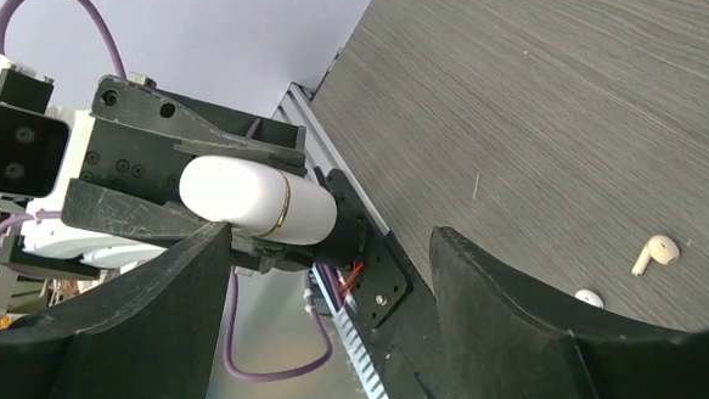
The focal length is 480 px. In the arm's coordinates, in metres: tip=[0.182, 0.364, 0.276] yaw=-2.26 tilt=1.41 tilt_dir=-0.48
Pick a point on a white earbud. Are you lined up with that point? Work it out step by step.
White earbud: at (660, 248)
Where the gripper would land if lowered vertically: (655, 316)
Error right in the image ≈ 0.017 m
Error up in the image ≈ 0.037 m
Image right, in the arm's axes = (cos(yaw), sin(yaw)) = (cos(-2.26), sin(-2.26)) = (-0.636, -0.772)
Image up, in the arm's axes = (-sin(yaw), cos(yaw)) = (0.772, -0.636)
Move = error right × image right + error up × image up = 0.017 × (-0.636, -0.772) + 0.037 × (0.772, -0.636) = (0.018, -0.037) m
New position = tip + move = (0.182, 0.364) + (0.018, -0.037) = (0.200, 0.327) m
Length of the move = √(0.018² + (-0.037)²) = 0.041 m
Lined up (within 0.02 m)? 0.041 ≥ 0.02, so no
